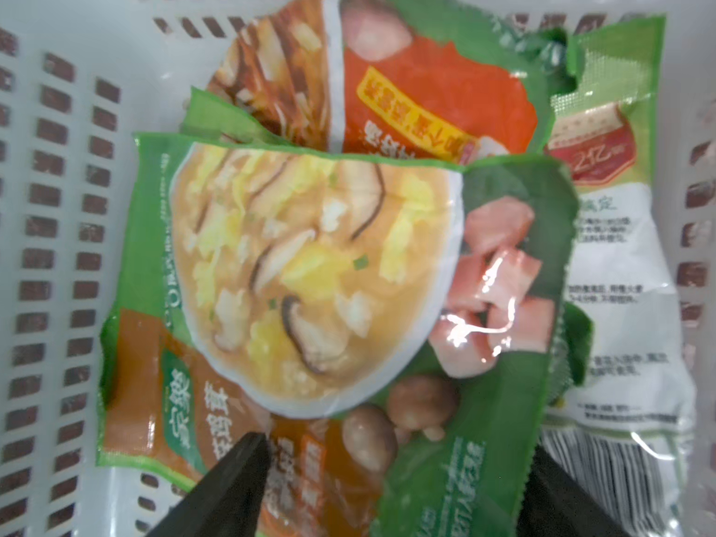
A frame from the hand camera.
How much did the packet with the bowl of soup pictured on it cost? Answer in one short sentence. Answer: I can't tell its price from the photo.
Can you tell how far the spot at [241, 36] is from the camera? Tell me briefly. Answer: 10.1 cm from the camera.
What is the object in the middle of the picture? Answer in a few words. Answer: A food packet
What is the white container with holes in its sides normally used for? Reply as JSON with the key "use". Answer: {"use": "holding and carrying items"}
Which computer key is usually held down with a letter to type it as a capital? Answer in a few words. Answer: The Shift key
